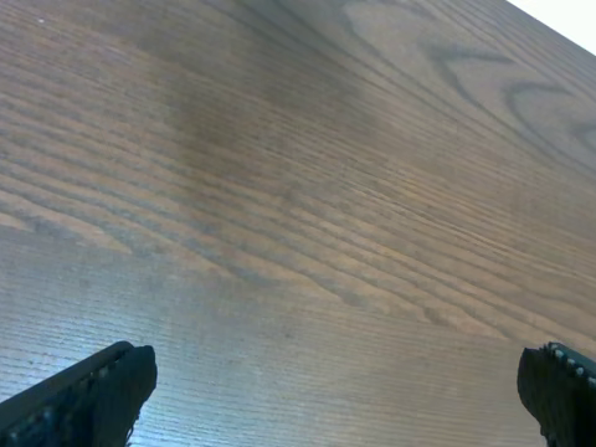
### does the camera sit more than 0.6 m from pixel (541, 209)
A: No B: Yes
A

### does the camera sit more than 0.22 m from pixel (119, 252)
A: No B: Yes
B

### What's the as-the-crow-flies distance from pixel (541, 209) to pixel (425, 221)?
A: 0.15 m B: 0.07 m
A

